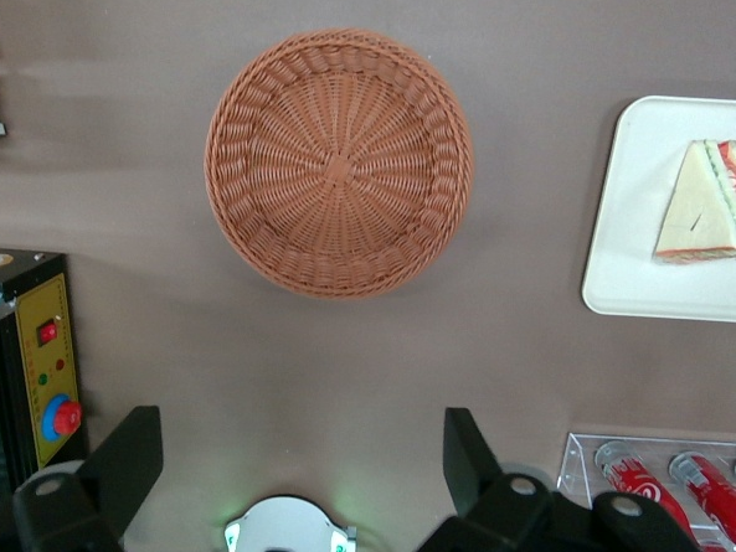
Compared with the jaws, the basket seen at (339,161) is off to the right.
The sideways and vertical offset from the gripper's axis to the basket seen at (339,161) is 11 mm right and 100 mm up.
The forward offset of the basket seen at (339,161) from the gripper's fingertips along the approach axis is 422 mm.
